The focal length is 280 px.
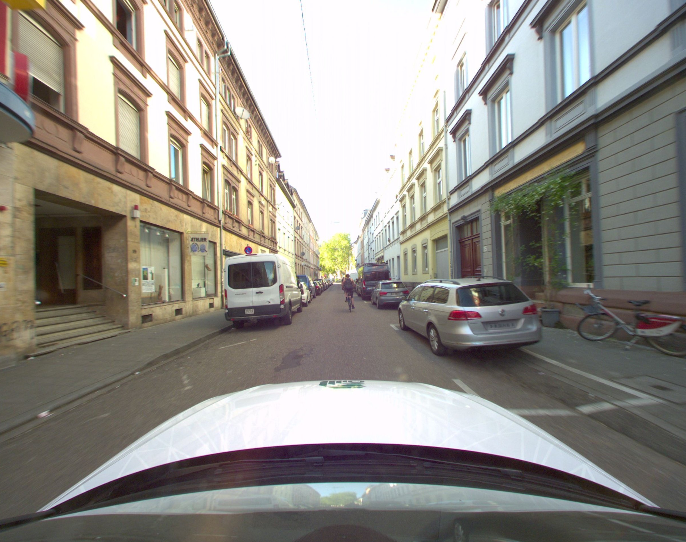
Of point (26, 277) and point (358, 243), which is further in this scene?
point (358, 243)

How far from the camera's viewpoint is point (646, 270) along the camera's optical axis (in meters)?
5.14

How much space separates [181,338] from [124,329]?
2107 mm

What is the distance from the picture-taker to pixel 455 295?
5050 millimetres

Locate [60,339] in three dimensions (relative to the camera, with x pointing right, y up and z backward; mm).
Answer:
(-6477, -1546, -6160)

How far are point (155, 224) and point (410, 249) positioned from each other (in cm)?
1698

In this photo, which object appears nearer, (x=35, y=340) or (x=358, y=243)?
(x=35, y=340)

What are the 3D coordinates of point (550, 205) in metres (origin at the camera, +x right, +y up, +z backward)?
(5.12, 1.60, -6.96)

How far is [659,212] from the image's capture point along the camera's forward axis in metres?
4.94

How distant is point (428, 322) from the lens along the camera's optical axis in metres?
6.00

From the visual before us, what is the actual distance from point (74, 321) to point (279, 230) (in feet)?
77.6

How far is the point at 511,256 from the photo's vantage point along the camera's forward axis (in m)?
8.75

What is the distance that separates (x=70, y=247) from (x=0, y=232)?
427cm

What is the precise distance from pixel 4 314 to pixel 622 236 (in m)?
11.8

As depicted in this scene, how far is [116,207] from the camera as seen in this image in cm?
778

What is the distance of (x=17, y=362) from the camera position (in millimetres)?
5019

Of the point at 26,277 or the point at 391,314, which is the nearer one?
the point at 26,277

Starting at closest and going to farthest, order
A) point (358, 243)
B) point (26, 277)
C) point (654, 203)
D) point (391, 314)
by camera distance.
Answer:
point (654, 203) < point (26, 277) < point (391, 314) < point (358, 243)

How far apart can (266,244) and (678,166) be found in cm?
2285

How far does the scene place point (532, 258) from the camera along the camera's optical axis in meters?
8.66

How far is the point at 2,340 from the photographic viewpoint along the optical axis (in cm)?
482

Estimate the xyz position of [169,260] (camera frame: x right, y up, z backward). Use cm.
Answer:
(-707, 42, -1110)

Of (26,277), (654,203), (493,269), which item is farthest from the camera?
(493,269)
